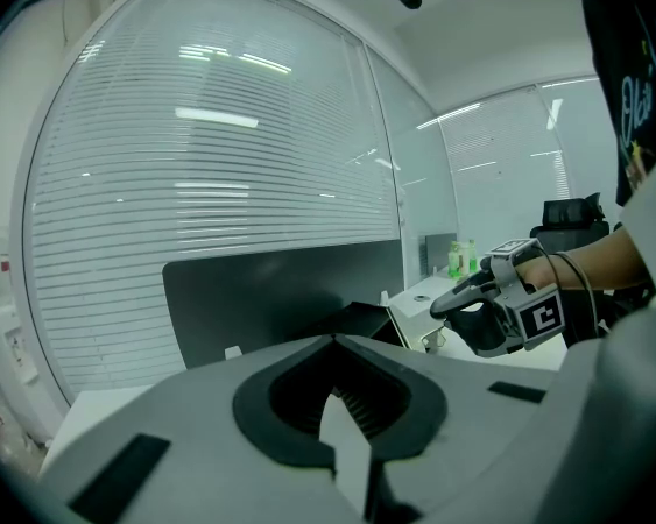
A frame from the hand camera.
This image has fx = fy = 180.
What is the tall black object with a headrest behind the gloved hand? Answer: It is an office chair.
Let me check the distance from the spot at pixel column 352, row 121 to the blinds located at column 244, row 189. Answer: 21.8 inches
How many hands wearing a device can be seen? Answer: One hand wearing a device can be seen.
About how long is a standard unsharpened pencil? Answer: About 19 centimetres
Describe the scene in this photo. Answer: This is an office-like room with large glass panels and blinds, seen from close behind a pale grey gripper. A dark screen stands on a white surface, and on the right a person's arm reaches in wearing a device with a black and white square marker. Green bottles and a black chair are in the background.
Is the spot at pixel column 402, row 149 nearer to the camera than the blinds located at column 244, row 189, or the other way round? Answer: The blinds located at column 244, row 189
